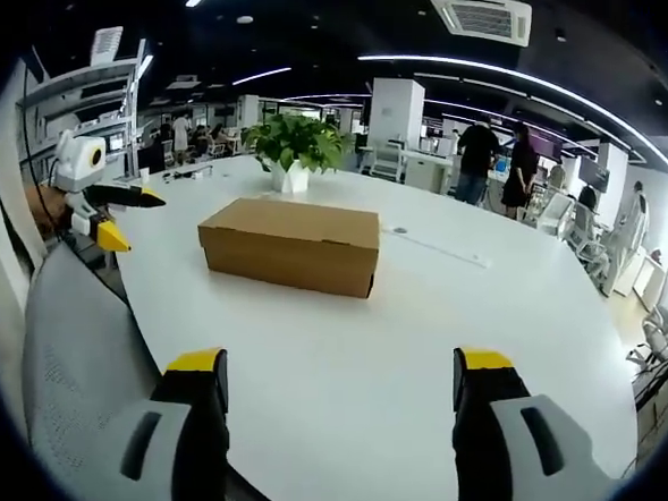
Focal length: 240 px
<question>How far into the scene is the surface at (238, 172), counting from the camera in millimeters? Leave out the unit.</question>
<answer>1195</answer>
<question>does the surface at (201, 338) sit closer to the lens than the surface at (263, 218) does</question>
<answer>yes</answer>
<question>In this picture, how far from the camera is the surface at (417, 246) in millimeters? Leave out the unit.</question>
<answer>549</answer>
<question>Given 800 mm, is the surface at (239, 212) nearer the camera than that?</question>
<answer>yes</answer>
